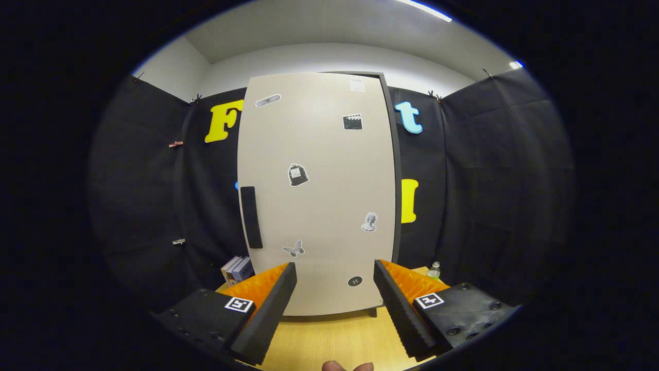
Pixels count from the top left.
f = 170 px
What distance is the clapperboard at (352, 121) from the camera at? Roughly 35.7 cm
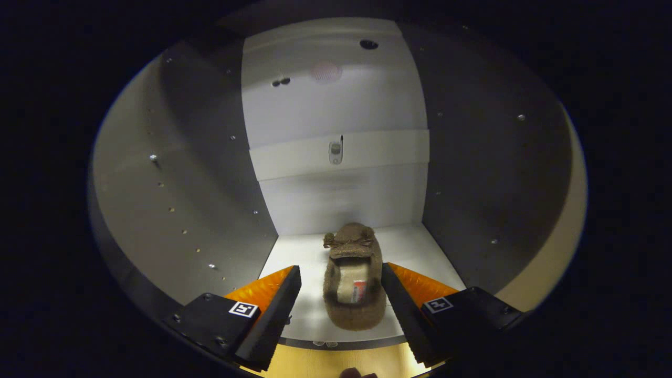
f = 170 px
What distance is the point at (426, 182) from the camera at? Roughly 33.0 cm
